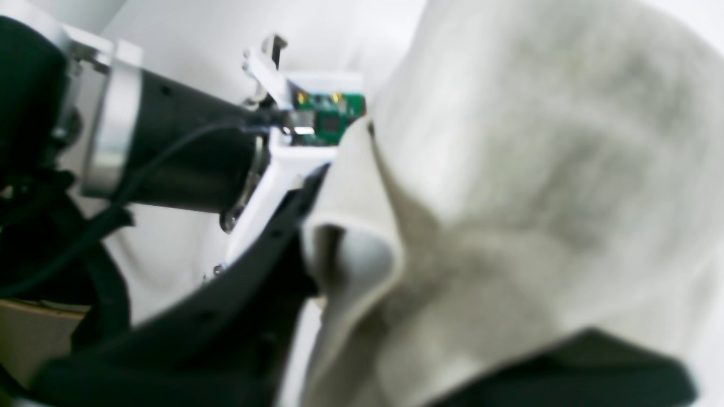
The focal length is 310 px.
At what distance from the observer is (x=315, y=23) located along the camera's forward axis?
27.6 cm

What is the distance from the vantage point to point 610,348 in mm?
50

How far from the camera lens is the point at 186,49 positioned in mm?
323

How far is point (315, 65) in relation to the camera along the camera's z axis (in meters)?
0.27

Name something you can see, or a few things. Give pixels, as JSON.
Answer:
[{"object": "t-shirt", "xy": [537, 169]}]

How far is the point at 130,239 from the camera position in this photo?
325mm

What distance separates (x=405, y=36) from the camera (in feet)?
0.80

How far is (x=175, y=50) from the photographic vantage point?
1.073ft

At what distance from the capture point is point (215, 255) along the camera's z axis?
284mm
